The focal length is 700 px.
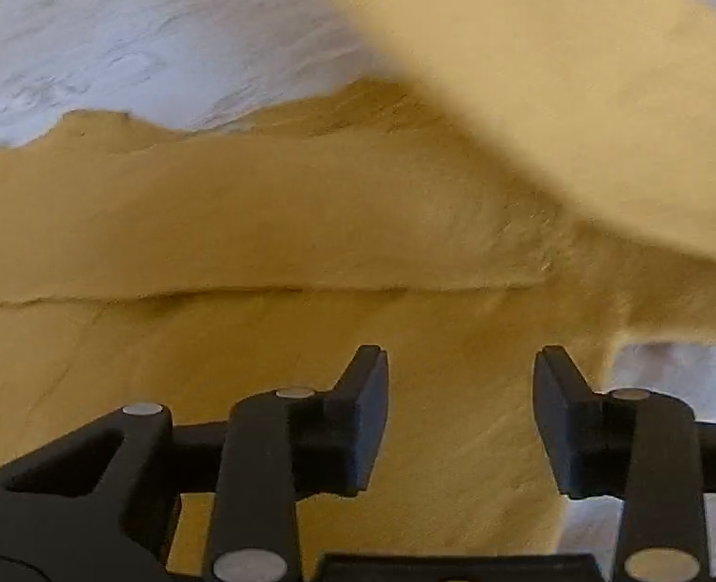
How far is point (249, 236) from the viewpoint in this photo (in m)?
0.278

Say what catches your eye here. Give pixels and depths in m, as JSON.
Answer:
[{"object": "mustard-yellow garment", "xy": [226, 301], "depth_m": 0.259}]

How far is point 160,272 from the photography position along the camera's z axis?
0.282 metres

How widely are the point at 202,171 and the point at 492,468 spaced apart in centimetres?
21.1

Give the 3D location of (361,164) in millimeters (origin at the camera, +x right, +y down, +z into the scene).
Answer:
(1, -53, 289)

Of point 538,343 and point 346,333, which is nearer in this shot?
point 538,343

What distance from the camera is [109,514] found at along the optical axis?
69 millimetres

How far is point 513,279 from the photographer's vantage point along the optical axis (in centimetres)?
22.2

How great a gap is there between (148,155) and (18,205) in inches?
3.80

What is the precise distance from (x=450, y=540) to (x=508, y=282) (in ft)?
0.296

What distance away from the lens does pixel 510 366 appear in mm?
197

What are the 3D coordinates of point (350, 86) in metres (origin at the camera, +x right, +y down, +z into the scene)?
(-0.005, -0.105, 0.349)

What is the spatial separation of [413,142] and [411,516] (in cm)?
16.7

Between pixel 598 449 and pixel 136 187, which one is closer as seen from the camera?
pixel 598 449

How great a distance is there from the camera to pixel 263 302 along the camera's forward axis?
0.252 m

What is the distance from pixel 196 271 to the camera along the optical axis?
274 millimetres

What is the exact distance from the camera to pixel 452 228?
0.810ft

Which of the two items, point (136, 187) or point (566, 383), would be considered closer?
point (566, 383)
